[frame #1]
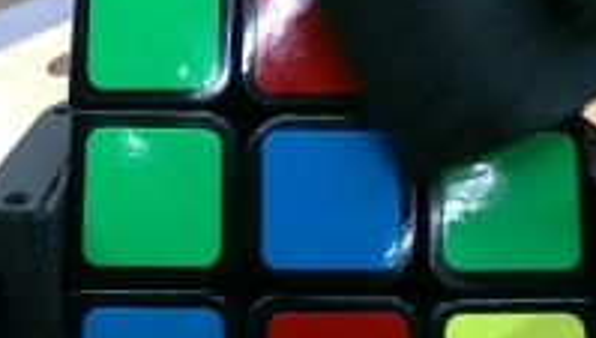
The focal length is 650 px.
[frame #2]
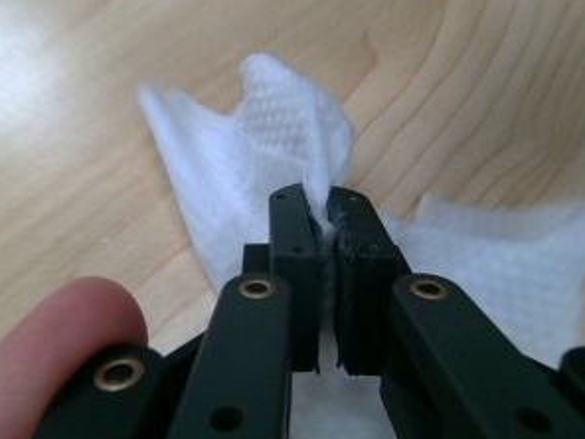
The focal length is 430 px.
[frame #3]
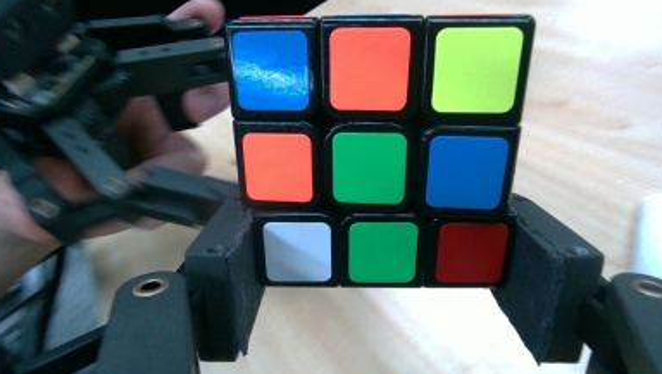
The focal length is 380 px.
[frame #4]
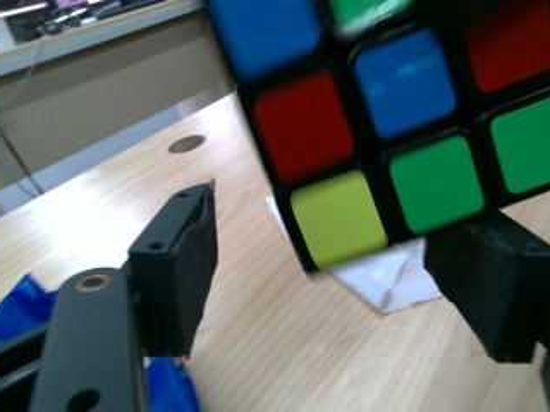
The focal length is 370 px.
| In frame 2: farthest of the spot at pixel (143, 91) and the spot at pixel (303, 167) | the spot at pixel (143, 91) |
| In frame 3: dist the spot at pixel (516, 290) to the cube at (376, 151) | 4.3 cm |
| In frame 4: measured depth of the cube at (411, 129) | 6.4 cm |
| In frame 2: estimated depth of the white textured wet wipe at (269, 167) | 11.9 cm |
